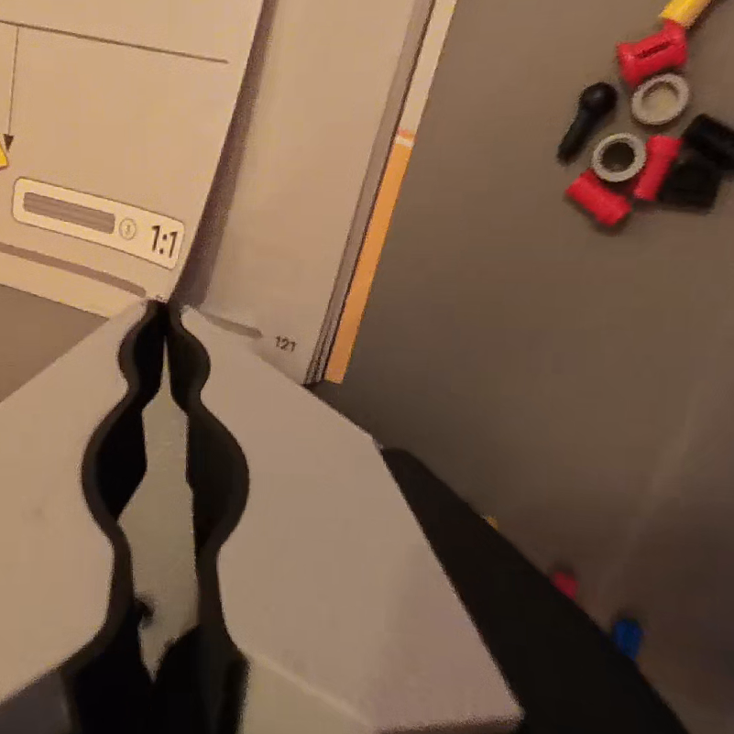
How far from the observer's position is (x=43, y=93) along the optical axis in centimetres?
14.7

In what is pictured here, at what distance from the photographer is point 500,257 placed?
149mm

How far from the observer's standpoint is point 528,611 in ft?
0.264

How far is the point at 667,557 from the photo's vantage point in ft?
0.528

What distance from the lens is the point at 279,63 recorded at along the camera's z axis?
0.142 m

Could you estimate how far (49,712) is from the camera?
6.1 centimetres
